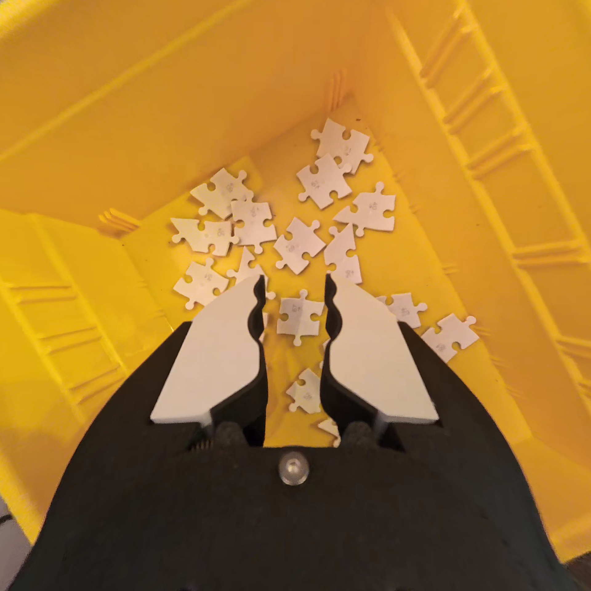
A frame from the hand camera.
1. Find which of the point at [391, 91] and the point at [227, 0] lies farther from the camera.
The point at [391, 91]
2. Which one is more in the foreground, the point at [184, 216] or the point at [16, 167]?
The point at [16, 167]
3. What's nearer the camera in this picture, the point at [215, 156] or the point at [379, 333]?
The point at [379, 333]
